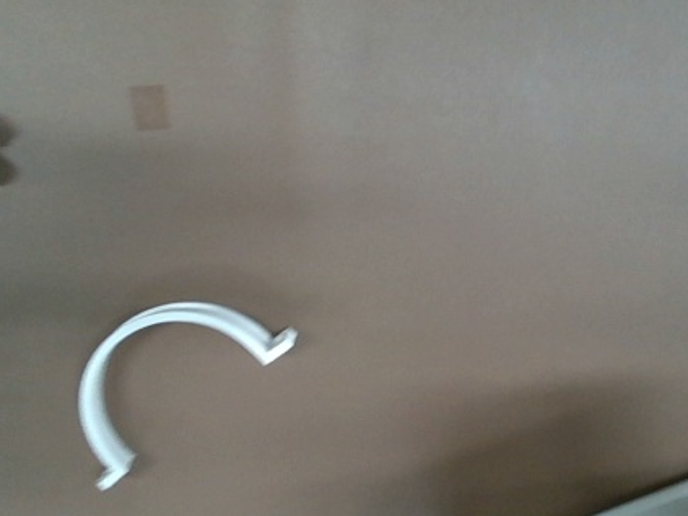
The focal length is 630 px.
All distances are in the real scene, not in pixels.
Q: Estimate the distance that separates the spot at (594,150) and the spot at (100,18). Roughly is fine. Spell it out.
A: thirty-five centimetres
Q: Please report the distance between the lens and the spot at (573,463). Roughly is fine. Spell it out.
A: fifty-two centimetres
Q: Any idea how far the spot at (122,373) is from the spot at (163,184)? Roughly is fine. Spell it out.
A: fifteen centimetres
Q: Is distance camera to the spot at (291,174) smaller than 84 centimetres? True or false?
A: true
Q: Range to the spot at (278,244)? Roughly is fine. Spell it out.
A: forty-seven centimetres
